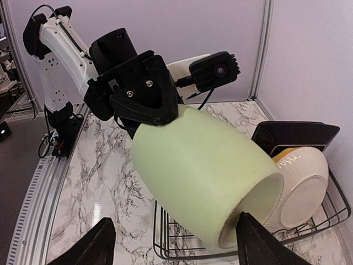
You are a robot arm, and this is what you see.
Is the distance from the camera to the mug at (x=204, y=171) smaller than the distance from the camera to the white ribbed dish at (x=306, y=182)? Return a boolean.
True

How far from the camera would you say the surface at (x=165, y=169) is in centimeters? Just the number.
11.3

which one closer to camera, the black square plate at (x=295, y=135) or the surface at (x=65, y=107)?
black square plate at (x=295, y=135)

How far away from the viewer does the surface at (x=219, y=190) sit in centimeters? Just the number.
8.5

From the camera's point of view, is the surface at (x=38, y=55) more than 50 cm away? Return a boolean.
False

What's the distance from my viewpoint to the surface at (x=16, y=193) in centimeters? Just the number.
42.5

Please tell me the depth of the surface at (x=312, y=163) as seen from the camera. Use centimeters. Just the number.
27.7

